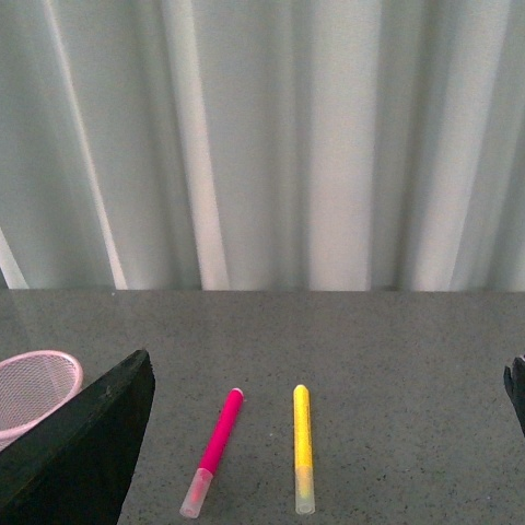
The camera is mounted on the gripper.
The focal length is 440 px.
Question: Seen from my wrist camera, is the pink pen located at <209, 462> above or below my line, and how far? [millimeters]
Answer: down by 273 mm

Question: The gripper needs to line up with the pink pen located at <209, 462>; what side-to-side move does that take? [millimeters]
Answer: left by 79 mm

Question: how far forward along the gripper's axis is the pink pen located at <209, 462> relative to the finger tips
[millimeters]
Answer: 171 mm

